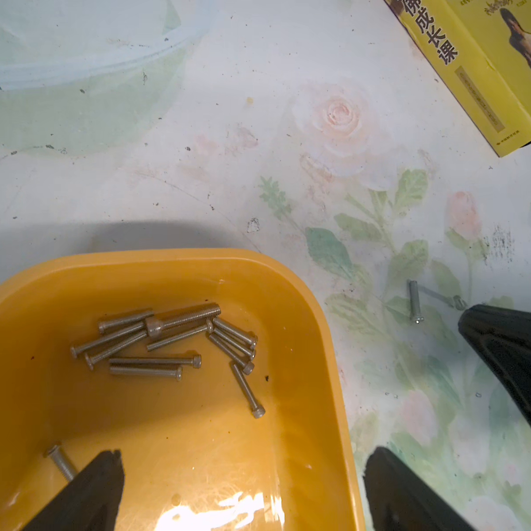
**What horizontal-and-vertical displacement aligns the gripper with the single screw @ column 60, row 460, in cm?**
9.9 centimeters to the left / 6.5 centimeters down

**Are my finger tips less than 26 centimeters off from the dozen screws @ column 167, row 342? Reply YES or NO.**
YES

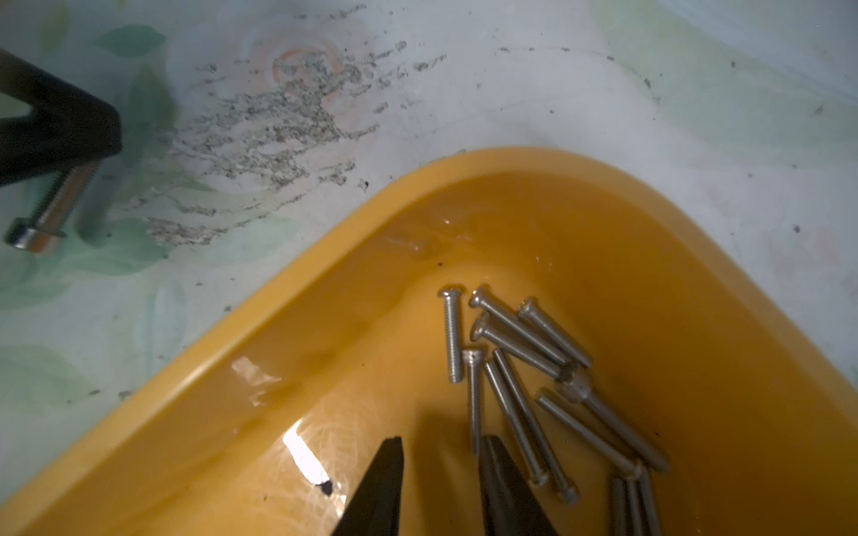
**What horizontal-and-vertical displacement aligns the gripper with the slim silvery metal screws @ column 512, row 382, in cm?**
3.0 centimeters to the right / 0.2 centimeters up

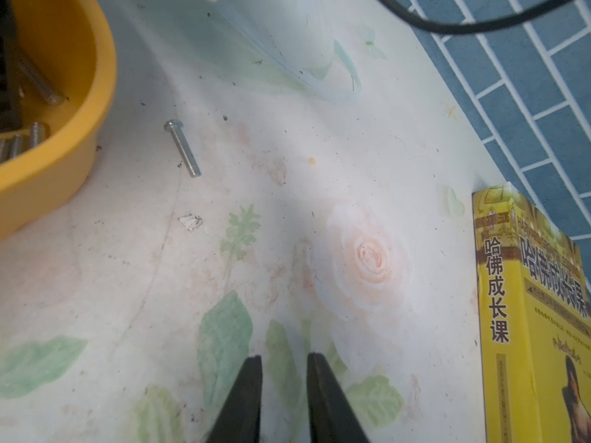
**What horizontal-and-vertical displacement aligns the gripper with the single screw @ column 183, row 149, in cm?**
6.1 centimeters to the left / 4.6 centimeters up

